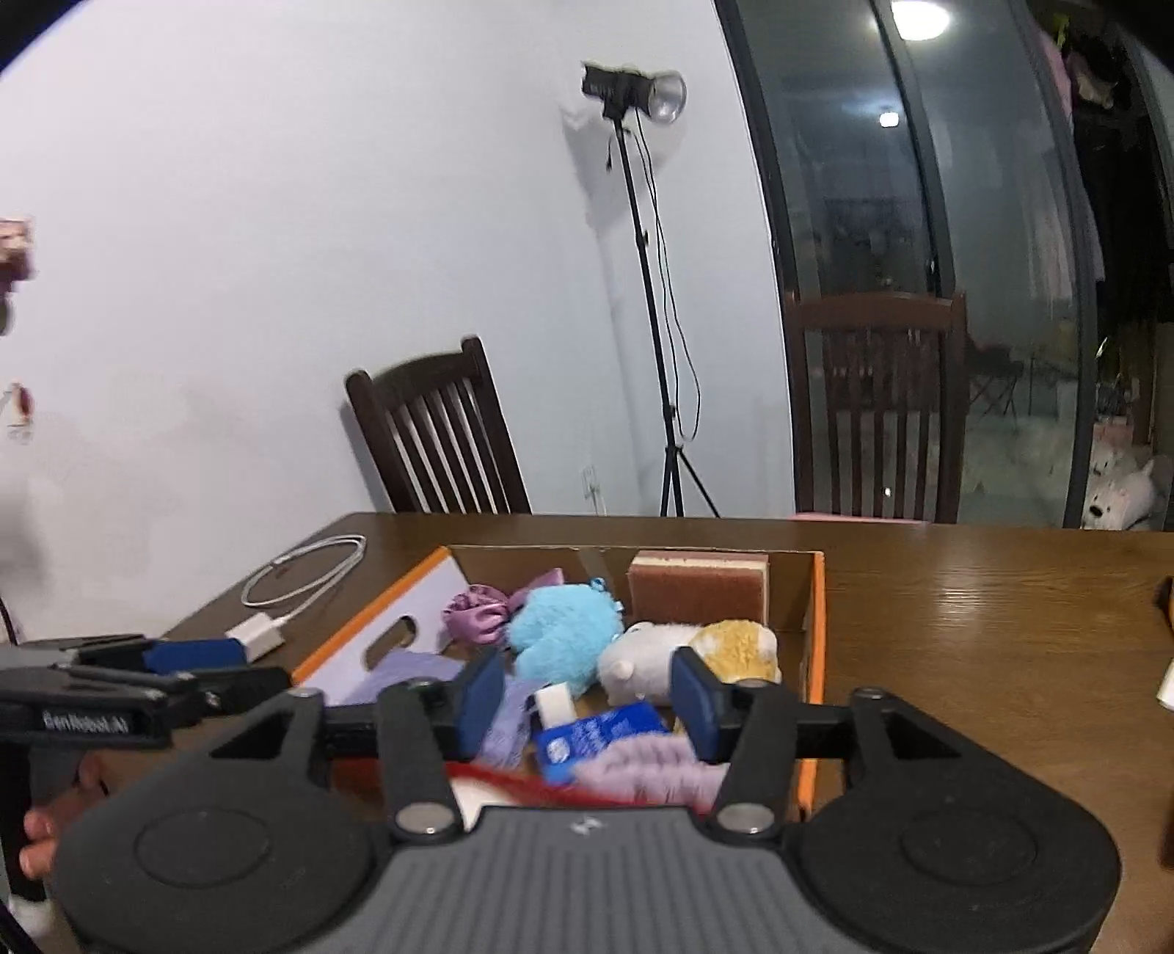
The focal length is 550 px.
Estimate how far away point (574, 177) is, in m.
1.58
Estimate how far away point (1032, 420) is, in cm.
149.3
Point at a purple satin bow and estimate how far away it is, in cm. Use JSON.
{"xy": [478, 614], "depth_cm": 43.0}
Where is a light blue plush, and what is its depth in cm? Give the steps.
Position in the image: (560, 634)
Edges: (538, 678), (588, 585)
Apparent size = sqrt((588 - 538)^2 + (678 - 585)^2) = 106 px
True size ≈ 7.7 cm
Depth = focal length * true size / apparent size = 550 * 7.7 / 106 = 40.0 cm
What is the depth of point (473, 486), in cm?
113.8
